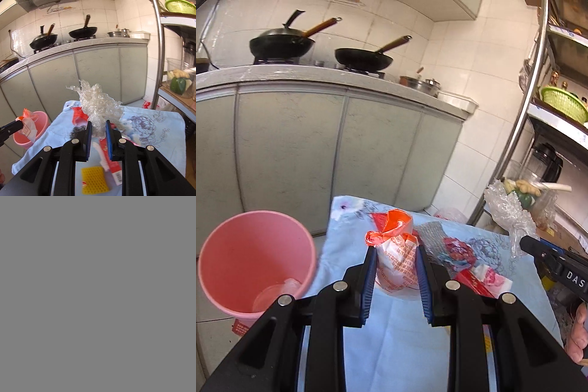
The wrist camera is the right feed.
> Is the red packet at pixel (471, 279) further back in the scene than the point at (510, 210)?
yes
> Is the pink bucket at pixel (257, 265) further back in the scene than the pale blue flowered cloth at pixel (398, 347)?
yes
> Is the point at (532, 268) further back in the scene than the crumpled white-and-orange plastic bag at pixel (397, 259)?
yes
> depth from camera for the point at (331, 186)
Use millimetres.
Looks like 771 mm.
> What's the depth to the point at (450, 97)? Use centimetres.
The depth is 98.2 cm.
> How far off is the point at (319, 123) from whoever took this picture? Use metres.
0.590 m.
